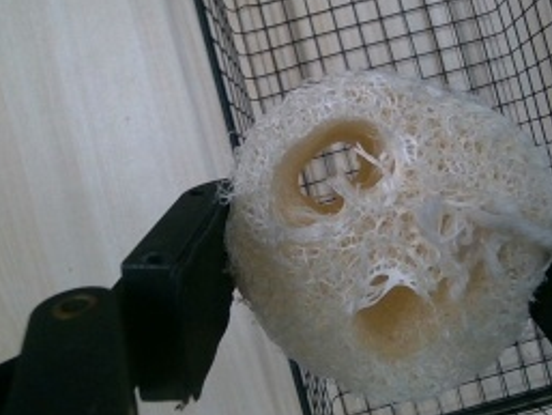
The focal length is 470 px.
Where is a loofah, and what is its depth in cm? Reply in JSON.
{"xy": [389, 269], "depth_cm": 7.1}
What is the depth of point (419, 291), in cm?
7.1
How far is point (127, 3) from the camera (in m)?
0.263
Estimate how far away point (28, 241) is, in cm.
26.1
